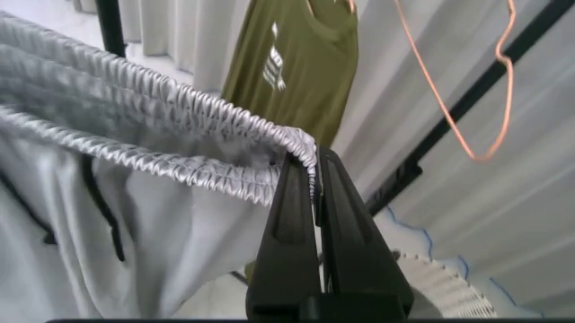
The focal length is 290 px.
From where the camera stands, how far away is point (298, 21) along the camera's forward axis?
40.5 centimetres

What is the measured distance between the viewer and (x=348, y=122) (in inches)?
47.27

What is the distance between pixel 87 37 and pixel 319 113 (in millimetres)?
1772

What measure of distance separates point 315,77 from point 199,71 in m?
1.241

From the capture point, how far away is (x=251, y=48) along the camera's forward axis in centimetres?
61.8

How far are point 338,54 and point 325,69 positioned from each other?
0.028 m

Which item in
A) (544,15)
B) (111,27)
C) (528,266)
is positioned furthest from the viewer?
(528,266)

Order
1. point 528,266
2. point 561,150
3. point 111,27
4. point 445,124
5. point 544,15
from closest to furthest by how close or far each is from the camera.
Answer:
point 544,15 < point 445,124 < point 111,27 < point 561,150 < point 528,266

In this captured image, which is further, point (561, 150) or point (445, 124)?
point (561, 150)

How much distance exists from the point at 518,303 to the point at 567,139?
83.9 cm

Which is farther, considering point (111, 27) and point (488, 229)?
point (488, 229)

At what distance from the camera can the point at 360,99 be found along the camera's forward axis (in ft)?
3.692

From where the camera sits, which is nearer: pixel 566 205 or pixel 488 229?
pixel 566 205

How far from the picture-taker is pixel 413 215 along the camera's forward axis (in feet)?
4.307

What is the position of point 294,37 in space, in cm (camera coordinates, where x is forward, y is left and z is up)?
(42.2, -1.4, 18.1)

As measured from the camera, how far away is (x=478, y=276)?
1279mm

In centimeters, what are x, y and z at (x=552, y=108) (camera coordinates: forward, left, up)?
(82.5, -77.3, 15.4)

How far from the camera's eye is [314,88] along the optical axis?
14.47 inches

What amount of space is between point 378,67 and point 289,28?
2.245 ft

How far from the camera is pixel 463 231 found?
1193mm

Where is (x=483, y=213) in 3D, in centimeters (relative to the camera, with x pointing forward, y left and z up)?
(110.0, -76.2, -19.7)

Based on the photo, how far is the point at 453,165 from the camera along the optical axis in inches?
42.36

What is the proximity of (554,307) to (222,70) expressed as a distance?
5.963 feet
